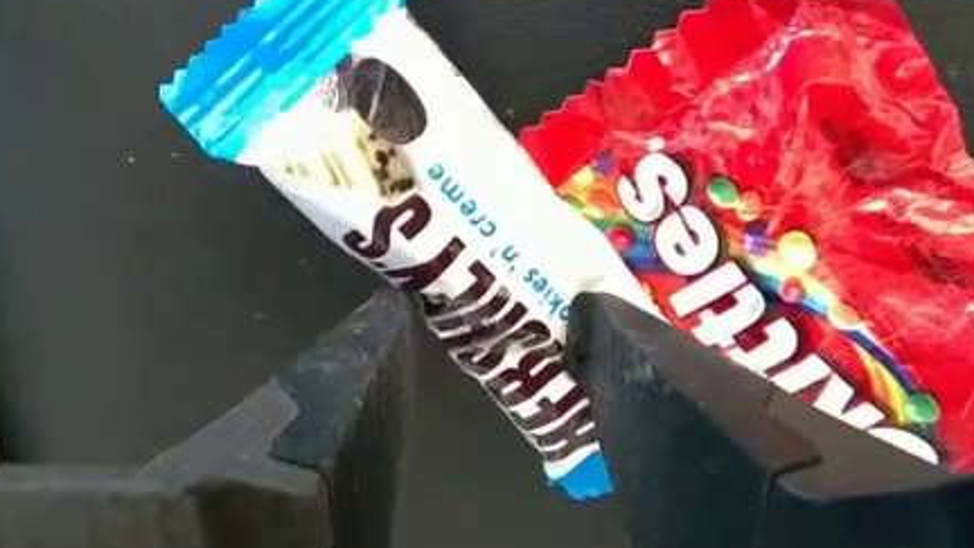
Q: If the blue-and-white bar @ <395, 217> rolls and bumps the red packet @ <803, 217>, does the red packet @ <803, 217> get pushed right or left as the camera sees it?
A: Right
Q: After rotating the image a quarter turn to the right, would the blue-and-white bar @ <395, 217> sit above or below the red packet @ <803, 217>?
A: Above
